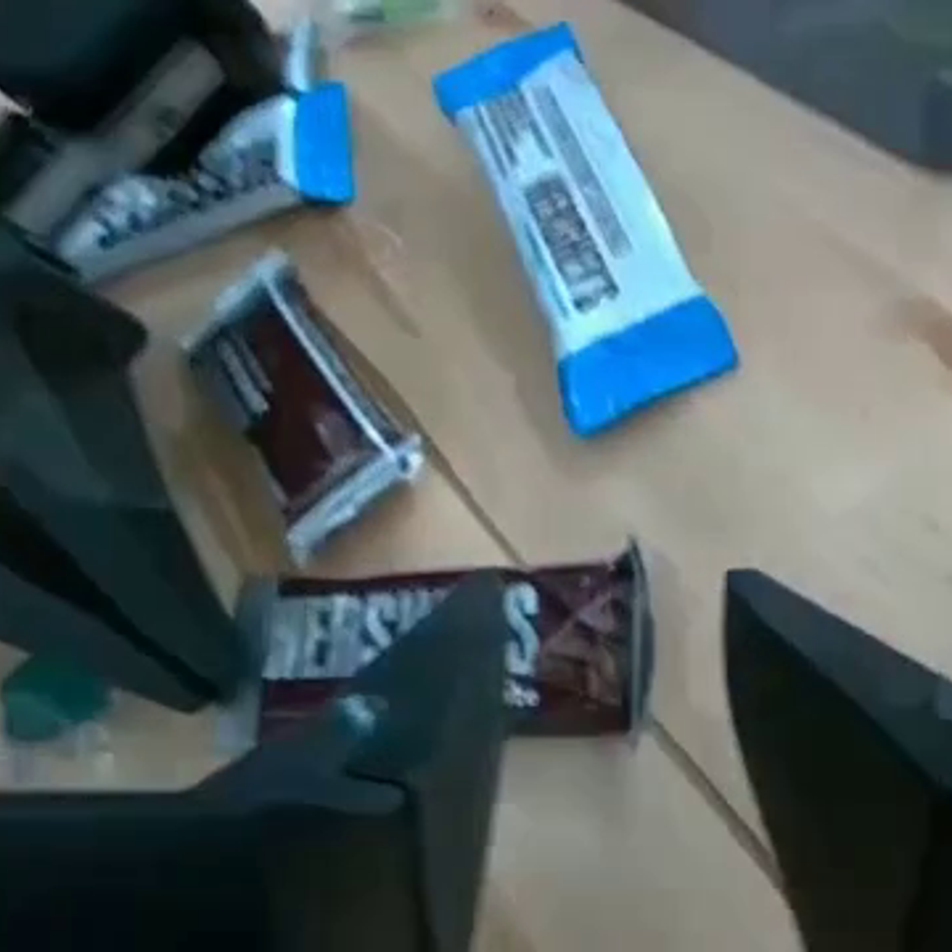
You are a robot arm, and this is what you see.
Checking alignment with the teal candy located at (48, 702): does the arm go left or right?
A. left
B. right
A.
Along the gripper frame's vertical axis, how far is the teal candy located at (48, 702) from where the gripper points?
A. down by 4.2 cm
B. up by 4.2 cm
A.
